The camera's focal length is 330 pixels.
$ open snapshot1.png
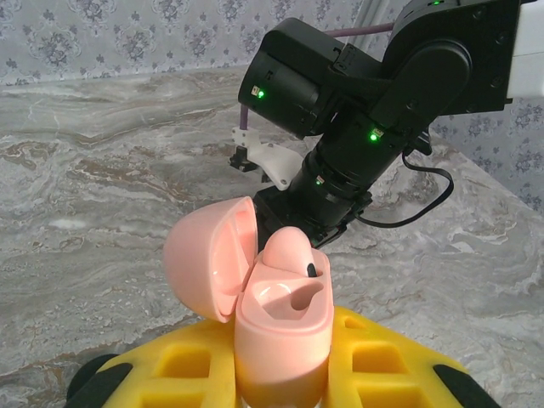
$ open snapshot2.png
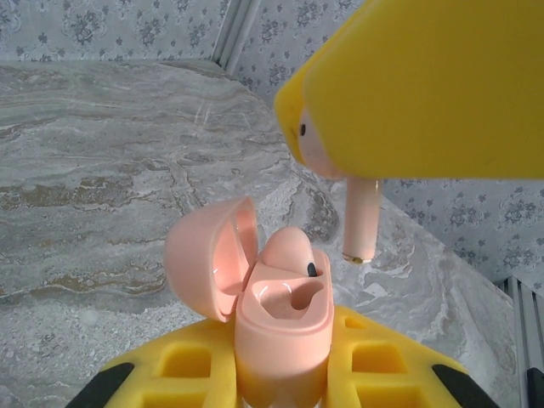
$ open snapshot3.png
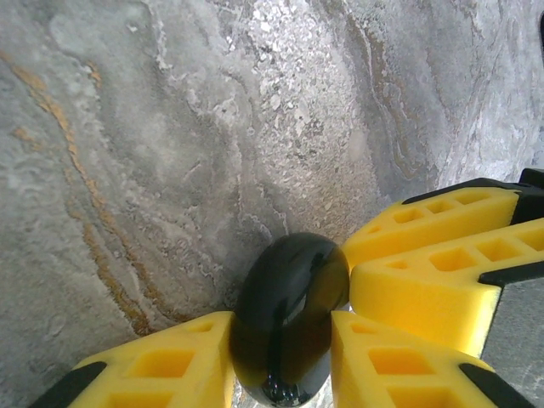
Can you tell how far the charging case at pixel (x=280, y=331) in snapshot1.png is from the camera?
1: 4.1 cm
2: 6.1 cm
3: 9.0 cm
2: 6.1 cm
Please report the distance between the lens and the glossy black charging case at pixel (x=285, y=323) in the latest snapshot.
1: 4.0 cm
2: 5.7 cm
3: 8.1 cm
3: 8.1 cm
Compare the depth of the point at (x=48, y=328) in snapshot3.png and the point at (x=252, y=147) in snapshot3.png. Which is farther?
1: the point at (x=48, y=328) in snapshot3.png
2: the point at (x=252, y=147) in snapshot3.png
2: the point at (x=252, y=147) in snapshot3.png
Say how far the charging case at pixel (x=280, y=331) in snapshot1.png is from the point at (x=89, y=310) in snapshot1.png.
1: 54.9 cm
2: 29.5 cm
2: 29.5 cm
